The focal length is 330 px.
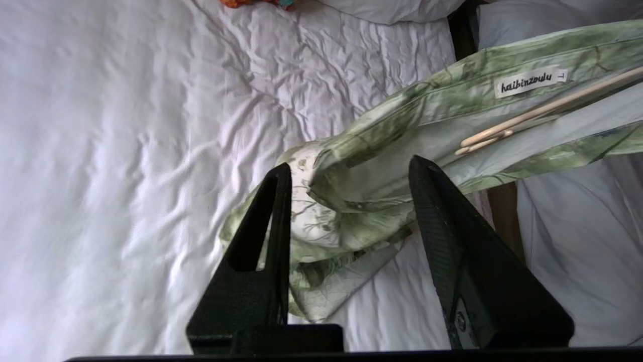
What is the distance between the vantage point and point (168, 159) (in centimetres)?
54.6

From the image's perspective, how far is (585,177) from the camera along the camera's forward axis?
1.207 meters

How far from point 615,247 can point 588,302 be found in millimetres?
219

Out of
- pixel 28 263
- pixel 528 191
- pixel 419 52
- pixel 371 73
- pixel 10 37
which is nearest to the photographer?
pixel 28 263

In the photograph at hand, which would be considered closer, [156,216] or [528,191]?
[156,216]

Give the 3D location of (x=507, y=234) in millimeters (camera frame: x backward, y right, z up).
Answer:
(-1460, 848, -226)

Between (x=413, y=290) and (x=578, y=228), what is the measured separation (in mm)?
916

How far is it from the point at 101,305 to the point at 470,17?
187.0 centimetres

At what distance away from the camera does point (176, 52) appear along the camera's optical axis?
62.3 centimetres

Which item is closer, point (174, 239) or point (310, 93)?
point (174, 239)

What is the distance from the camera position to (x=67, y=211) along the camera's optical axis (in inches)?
17.84

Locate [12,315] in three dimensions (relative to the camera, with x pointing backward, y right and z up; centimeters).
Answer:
(-39.1, -37.7, -16.0)

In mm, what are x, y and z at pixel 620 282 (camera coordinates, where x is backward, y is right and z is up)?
(-1099, 1031, -336)

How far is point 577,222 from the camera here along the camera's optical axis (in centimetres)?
119.1

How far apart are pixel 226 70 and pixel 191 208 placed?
0.997ft

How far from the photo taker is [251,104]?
66.1 centimetres

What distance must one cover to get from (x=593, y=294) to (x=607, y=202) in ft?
1.103

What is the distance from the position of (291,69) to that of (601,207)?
122.2cm

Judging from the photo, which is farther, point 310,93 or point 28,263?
point 310,93

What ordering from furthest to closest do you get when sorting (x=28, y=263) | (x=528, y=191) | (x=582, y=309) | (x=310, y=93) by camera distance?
(x=528, y=191), (x=582, y=309), (x=310, y=93), (x=28, y=263)

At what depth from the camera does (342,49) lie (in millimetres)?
848

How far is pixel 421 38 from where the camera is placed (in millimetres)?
1022

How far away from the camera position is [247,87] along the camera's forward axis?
67.3cm
